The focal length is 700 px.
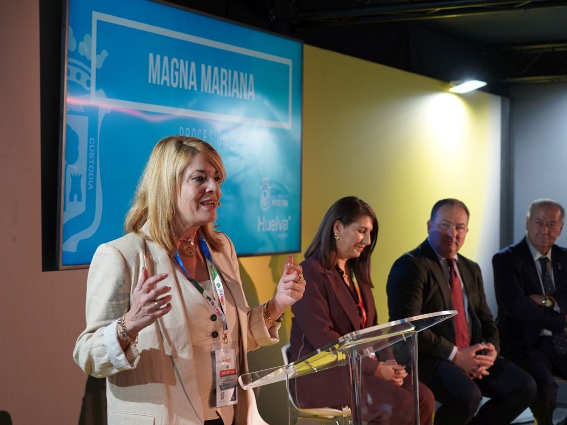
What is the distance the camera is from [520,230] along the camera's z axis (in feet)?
27.0

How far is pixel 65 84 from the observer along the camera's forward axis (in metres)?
3.37

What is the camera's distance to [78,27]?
3449mm

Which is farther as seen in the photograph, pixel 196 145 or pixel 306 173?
pixel 306 173

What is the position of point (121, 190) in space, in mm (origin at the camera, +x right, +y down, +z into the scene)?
(-860, -117, 3708)

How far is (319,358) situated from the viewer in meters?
2.11

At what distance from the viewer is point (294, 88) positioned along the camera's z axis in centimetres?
491

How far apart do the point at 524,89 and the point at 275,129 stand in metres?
4.64

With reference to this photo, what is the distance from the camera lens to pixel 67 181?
3.40 m

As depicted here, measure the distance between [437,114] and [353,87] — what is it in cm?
151

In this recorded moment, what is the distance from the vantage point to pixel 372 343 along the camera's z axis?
2187 mm

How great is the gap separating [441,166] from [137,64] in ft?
12.9

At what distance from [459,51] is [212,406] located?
20.5 feet

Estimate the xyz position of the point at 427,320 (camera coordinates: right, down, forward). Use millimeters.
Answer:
(481, 361, 2318)

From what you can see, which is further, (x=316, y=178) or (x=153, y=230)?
(x=316, y=178)

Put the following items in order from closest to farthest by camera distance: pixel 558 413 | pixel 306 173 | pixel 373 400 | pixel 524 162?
pixel 373 400, pixel 306 173, pixel 558 413, pixel 524 162

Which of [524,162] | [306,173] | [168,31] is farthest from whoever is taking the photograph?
[524,162]

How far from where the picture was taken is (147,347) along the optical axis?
2.31 metres

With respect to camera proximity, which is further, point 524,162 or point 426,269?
point 524,162

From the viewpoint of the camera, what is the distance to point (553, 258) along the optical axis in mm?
5348

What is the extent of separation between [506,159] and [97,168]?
5906 mm

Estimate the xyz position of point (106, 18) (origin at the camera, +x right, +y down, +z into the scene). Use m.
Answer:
(-0.91, -1.00, 3.60)

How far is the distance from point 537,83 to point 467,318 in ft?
14.8
